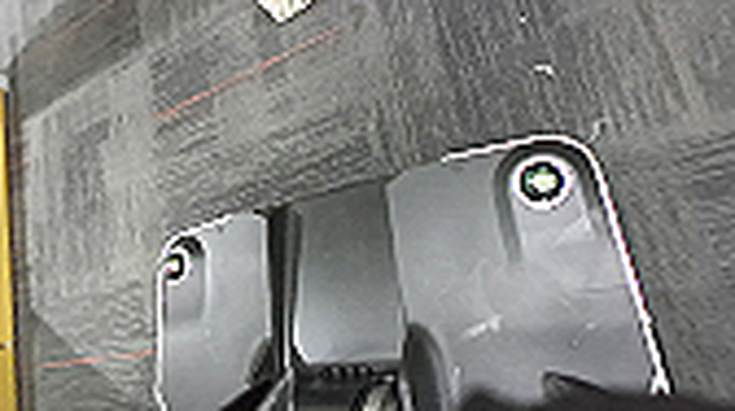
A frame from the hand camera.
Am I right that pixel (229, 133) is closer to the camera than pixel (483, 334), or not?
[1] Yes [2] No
[2] No
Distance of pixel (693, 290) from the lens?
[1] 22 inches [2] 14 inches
[1] 22 inches
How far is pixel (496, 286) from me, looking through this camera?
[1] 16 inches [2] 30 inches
[1] 16 inches
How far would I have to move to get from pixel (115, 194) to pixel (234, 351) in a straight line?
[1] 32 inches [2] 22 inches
[1] 32 inches
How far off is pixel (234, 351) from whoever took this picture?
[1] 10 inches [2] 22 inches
[2] 22 inches
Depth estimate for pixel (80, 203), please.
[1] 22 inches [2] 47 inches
[2] 47 inches
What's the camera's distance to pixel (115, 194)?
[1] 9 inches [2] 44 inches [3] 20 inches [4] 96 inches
[2] 44 inches
